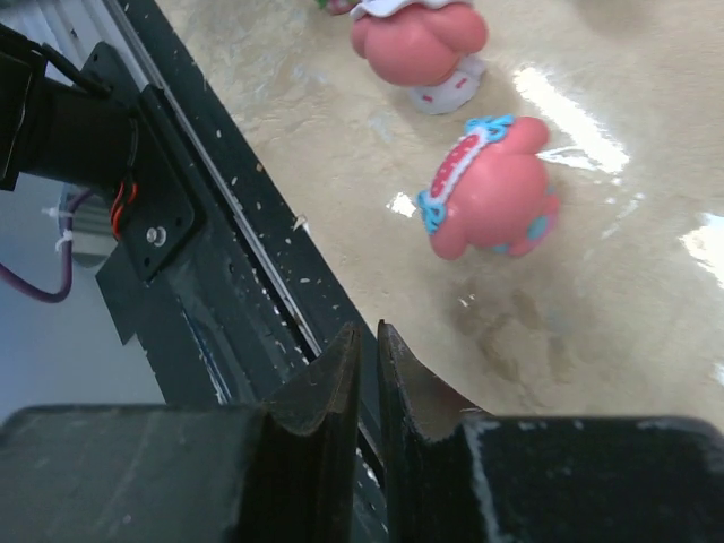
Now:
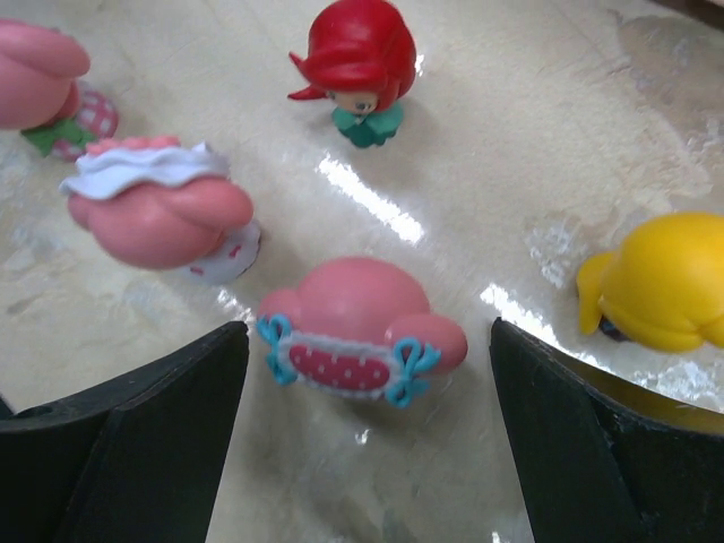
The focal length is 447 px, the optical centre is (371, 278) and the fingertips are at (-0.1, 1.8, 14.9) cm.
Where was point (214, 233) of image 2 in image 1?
[453, 56]
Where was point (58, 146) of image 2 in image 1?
[333, 1]
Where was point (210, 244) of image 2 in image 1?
[446, 71]
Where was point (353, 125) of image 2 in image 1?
out of view
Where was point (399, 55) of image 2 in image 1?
out of view
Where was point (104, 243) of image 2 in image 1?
[372, 60]
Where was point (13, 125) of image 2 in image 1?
out of view
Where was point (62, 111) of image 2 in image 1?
out of view
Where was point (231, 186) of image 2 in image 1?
[475, 12]
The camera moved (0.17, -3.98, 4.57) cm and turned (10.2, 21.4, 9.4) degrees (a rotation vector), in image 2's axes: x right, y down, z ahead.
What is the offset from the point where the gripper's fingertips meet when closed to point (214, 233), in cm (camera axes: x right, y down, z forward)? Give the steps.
In image 1: (453, 56)
Lens distortion: small
Corrected for the turn = (453, 56) rotated by (-10.2, -21.4, -9.4) degrees = (255, 150)
Parallax in y = 150 - 233 = -83 px
Pixels from centre = 150 - 278 = -128 px
Depth = (focal length * move down - pixels from centre * move ahead) / parallax = (447 * (-3.98) - (-128) * 4.57) / (-83) = (-1779.06 - (-584.96)) / (-83) = -1194.1 / (-83) = 14.4 cm
Right of the camera = (x - centre x) * depth / focal length = (214 - 371) * 14.4 / 447 = -5.1 cm
Down from the camera = (y - centre y) * depth / focal length = (233 - 278) * 14.4 / 447 = -1.4 cm
From the fingertips = (right, down, depth) - fingertips = (-5.1, -1.4, 14.4) - (-0.1, 1.8, 14.9) = (-5.0, -3.2, -0.5) cm
If I closed now, would that point be between the fingertips? no
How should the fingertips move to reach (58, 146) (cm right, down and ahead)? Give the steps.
In image 1: (333, 1)
Lens distortion: too large to triangulate
Estimated depth: about 18.5 cm
Right of the camera: about -13.2 cm
Down from the camera: about -5.6 cm
From the fingertips = (right, down, depth) - fingertips = (-13.2, -5.6, 18.5) - (-0.1, 1.8, 14.9) = (-13.1, -7.4, 3.6) cm
If I closed now, would that point be between the fingertips? no
